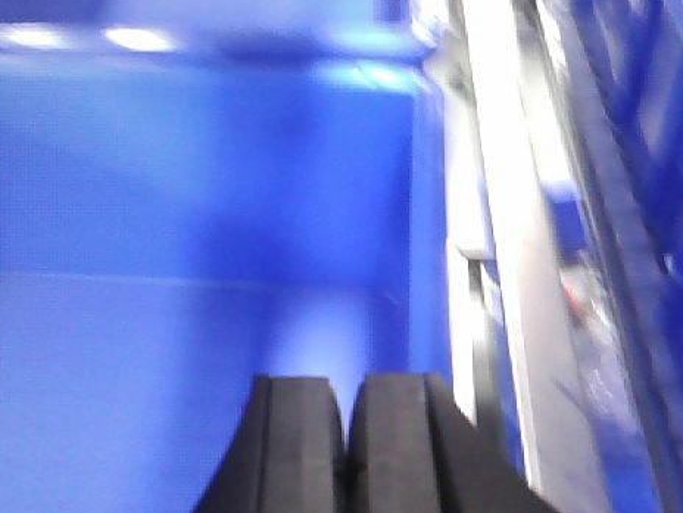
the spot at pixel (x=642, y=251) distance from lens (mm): 530
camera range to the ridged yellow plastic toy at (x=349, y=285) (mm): not in this picture
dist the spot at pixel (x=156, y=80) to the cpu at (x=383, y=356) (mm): not visible
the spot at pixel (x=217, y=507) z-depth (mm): 87
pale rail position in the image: (x=504, y=266)
